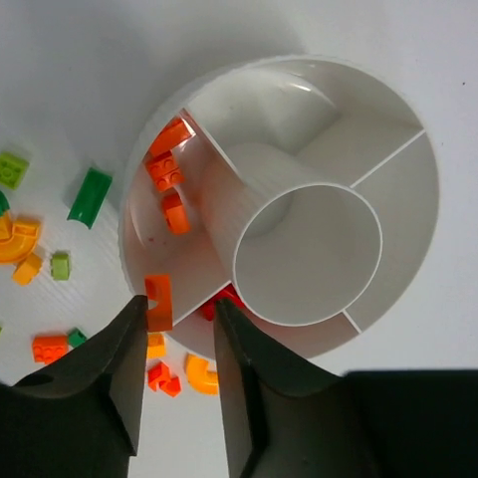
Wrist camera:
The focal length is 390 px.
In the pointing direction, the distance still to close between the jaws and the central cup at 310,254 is 4 centimeters.
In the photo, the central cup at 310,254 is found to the right of the gripper.
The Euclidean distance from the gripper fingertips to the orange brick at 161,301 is 1 centimeter.
